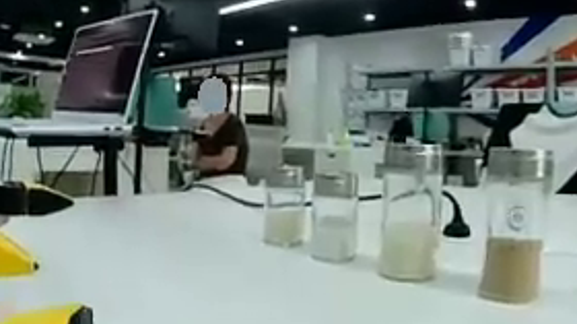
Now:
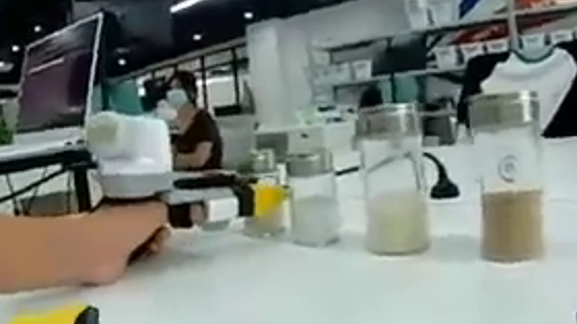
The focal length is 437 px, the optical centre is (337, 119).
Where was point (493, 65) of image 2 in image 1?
[524, 114]
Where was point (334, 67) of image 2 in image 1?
[370, 92]
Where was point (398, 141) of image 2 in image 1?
[421, 177]
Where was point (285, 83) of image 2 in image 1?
[320, 101]
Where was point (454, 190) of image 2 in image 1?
[466, 231]
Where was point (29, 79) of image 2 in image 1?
[76, 60]
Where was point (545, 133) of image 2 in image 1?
[561, 189]
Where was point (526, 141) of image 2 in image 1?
[536, 195]
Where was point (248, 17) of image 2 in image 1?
[292, 31]
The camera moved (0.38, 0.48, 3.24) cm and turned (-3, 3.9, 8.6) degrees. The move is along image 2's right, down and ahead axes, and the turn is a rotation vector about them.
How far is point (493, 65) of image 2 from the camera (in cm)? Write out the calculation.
Match in image 1: (524, 114)
Lens distortion: too large to triangulate
Depth by eye ≈ 122.7 cm
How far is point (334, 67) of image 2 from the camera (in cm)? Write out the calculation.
Match in image 1: (370, 92)
Lens distortion: small
Without the rotation = (370, 92) rotated by (3, -3.9, -8.6) degrees = (334, 67)
Parallax in x = 334 − 334 = 0 px, too small to triangulate
Depth by eye ≈ 574.5 cm
